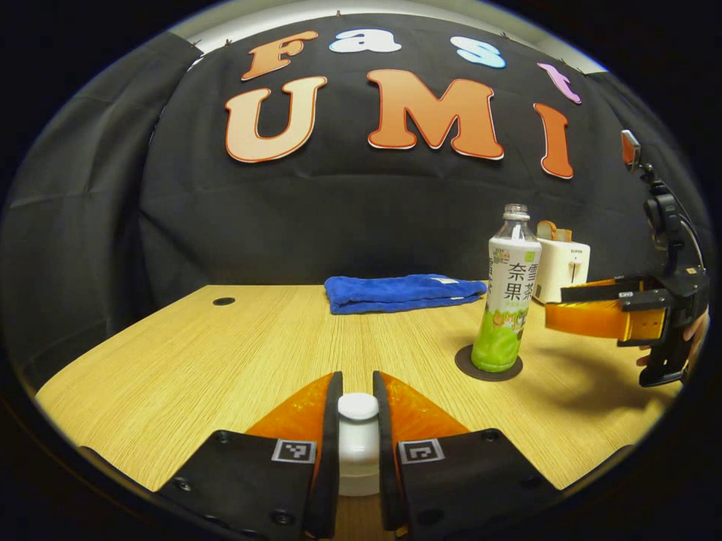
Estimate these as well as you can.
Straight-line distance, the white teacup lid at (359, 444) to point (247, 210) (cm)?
Roughly 60.3 centimeters in a straight line.

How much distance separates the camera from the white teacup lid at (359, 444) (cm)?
Somewhere near 7.7 centimeters.

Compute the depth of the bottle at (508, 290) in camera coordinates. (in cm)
Close to 21.7 centimeters.

